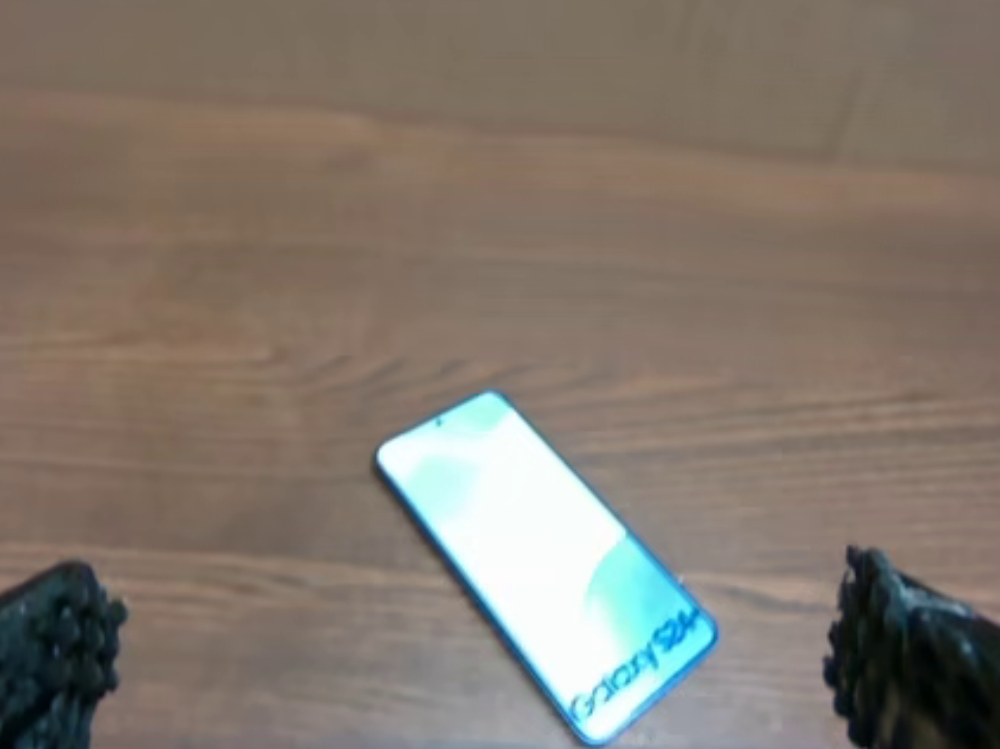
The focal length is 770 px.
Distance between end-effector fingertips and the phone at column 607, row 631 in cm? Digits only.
23.7

